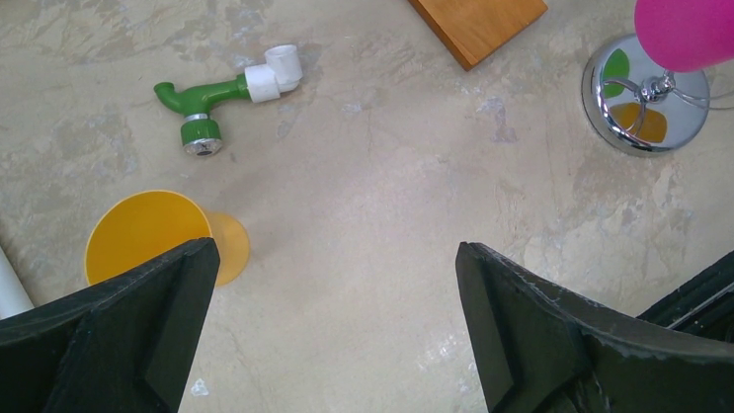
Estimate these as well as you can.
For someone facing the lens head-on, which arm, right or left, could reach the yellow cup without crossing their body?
right
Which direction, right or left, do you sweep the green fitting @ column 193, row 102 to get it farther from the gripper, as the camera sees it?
left
